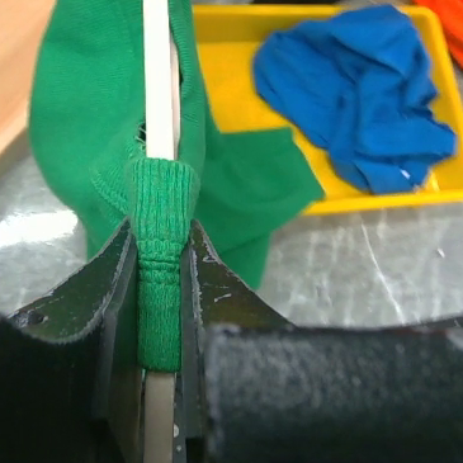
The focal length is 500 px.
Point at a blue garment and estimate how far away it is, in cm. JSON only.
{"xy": [348, 76], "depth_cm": 59.2}
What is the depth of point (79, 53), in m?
0.20
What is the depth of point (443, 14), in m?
0.62
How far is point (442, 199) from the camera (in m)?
0.55
